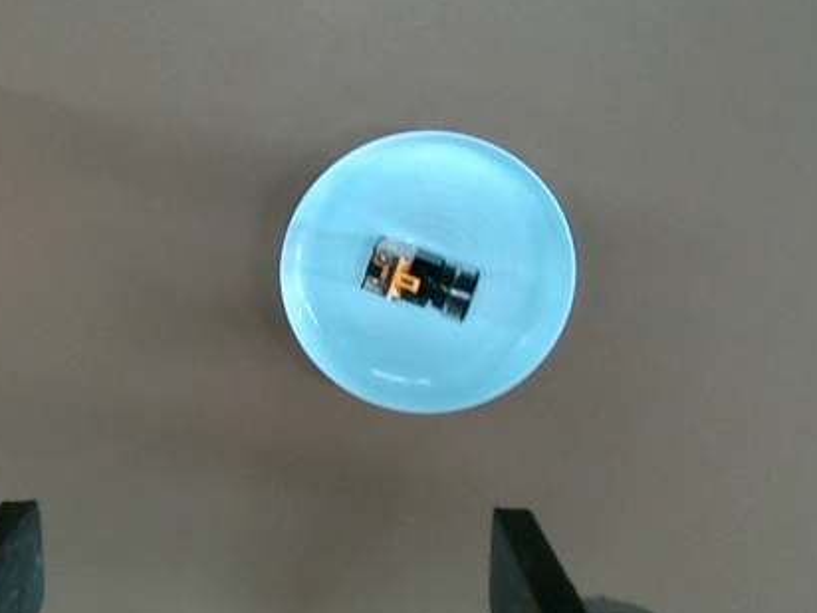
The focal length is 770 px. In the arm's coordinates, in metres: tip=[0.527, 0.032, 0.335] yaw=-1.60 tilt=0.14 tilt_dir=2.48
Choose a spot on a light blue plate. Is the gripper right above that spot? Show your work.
Light blue plate: pixel (445, 193)
Spot straight below the gripper: (345, 222)
Gap right in the picture ≈ 0.062 m
Gap up in the picture ≈ 0.019 m
Picture right, in the arm's axes = (cos(yaw), sin(yaw)) = (cos(-1.60), sin(-1.60)) = (-0.029, -1.000)
Picture up, in the arm's axes = (-sin(yaw), cos(yaw)) = (1.000, -0.029)
Move = gap right × picture right + gap up × picture up = 0.062 × (-0.029, -1.000) + 0.019 × (1.000, -0.029) = (0.017, -0.063) m
New position = tip + move = (0.527, 0.032) + (0.017, -0.063) = (0.544, -0.031) m
Distance to move = √(0.017² + (-0.063)²) = 0.065 m
Lined up (within 0.02 m)? 0.065 ≥ 0.02, so no
